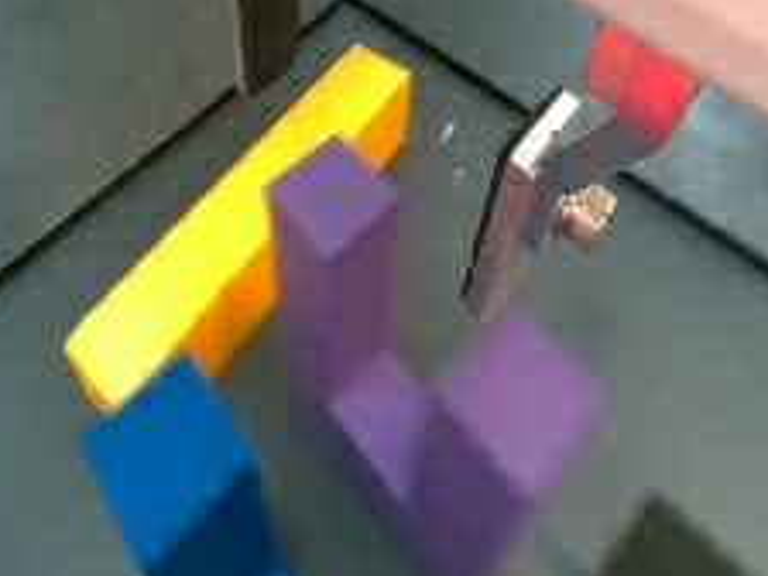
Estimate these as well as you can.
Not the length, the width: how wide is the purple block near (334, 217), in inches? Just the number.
1.5

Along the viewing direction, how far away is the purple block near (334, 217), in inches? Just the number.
6.3

